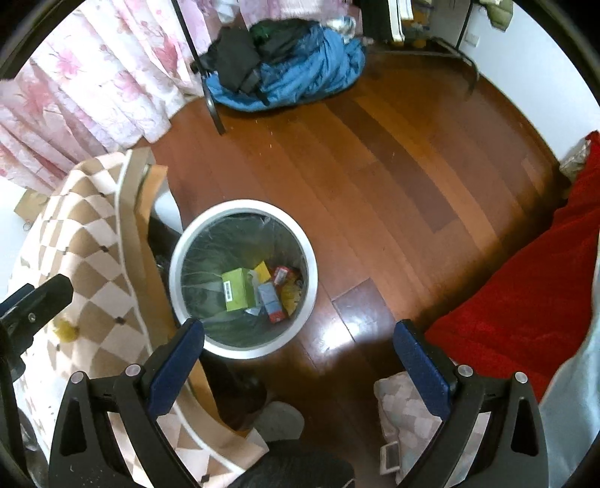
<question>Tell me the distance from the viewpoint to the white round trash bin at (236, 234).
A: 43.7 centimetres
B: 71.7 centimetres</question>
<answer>A</answer>
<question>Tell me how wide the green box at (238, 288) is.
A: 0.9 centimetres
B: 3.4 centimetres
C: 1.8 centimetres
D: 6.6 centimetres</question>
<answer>D</answer>
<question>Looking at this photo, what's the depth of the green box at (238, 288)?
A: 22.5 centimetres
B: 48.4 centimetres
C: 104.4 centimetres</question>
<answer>B</answer>
